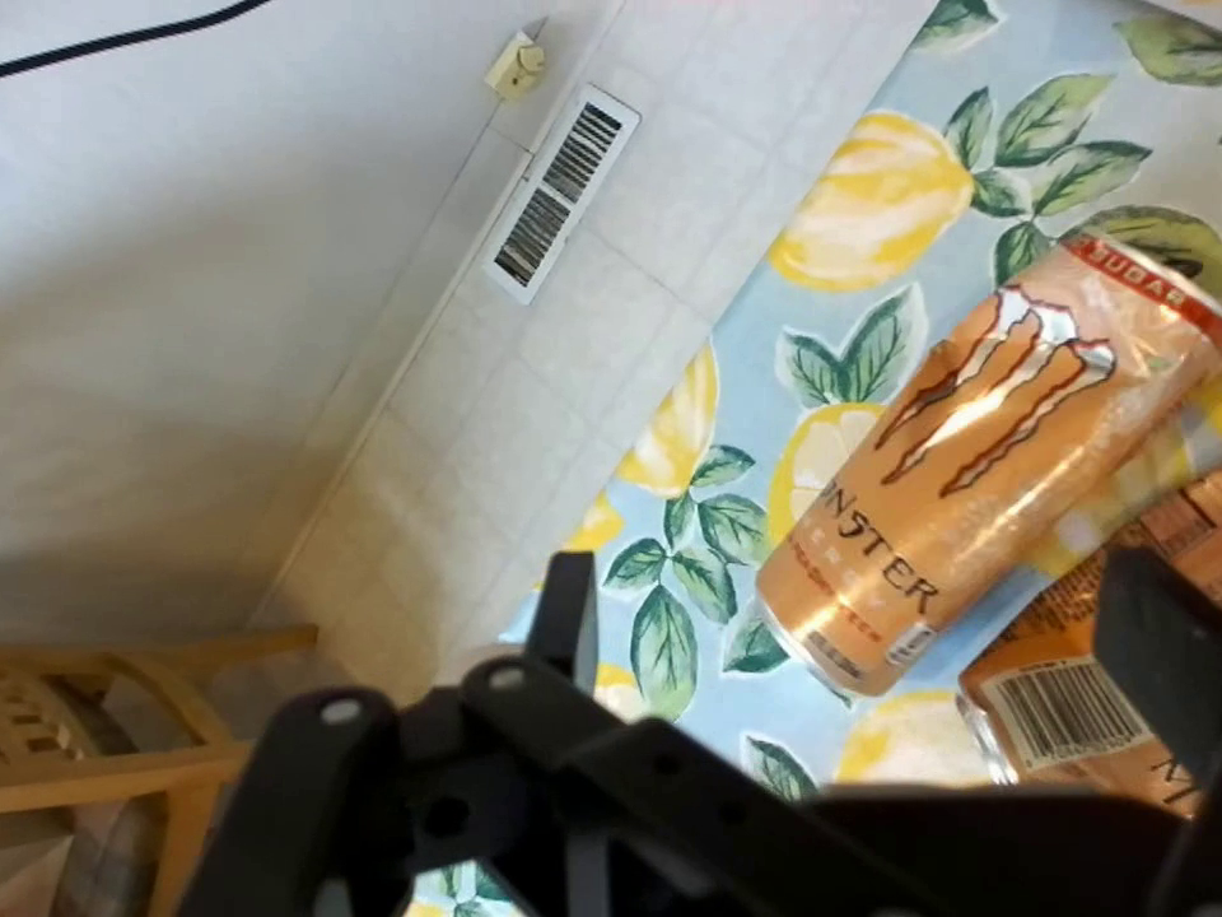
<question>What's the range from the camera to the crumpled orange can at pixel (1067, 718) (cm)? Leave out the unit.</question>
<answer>24.8</answer>
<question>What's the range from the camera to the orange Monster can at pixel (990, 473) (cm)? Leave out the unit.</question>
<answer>25.5</answer>
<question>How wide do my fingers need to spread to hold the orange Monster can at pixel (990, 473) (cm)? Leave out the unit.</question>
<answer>5.6</answer>
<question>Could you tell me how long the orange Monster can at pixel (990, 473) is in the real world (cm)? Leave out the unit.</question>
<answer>14.6</answer>
